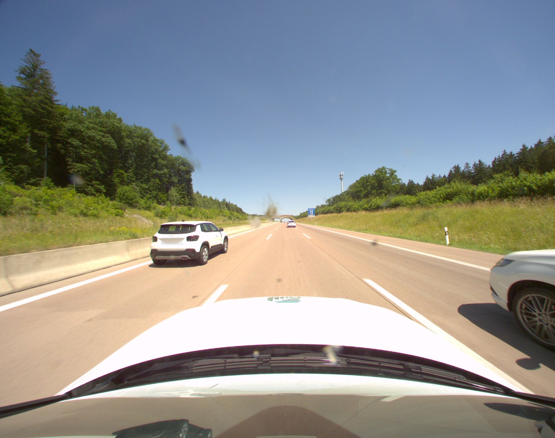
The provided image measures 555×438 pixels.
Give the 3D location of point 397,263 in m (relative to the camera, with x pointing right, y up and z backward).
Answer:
(3.93, -1.51, -7.00)

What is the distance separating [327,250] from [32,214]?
1613 inches

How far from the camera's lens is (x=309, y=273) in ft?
19.2

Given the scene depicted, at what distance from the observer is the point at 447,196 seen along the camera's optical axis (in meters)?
26.0

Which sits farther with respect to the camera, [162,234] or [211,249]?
[211,249]

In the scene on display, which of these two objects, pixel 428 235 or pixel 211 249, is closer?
pixel 211 249

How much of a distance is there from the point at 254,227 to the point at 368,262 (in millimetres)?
36006

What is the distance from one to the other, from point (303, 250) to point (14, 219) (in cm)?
3830

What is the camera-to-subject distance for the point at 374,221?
27395 millimetres

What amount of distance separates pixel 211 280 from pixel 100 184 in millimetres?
70611

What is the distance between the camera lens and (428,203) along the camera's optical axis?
27577 mm

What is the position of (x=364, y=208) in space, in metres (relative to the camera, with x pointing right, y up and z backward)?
(20.88, 2.30, -52.02)

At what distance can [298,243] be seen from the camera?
1348 cm

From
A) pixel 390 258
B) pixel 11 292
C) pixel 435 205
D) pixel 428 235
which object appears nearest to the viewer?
pixel 11 292

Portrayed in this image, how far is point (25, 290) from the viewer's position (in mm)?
4765

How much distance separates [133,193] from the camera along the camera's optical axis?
55.1 metres

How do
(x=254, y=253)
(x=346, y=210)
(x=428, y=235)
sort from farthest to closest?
(x=346, y=210)
(x=428, y=235)
(x=254, y=253)

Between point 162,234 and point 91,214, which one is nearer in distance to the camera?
point 162,234

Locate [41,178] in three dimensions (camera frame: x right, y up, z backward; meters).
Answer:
(-54.81, 8.77, -47.40)

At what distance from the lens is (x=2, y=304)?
3.94 metres

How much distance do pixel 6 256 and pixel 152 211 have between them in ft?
215

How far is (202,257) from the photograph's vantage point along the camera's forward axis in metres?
7.22

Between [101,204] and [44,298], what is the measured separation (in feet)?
172
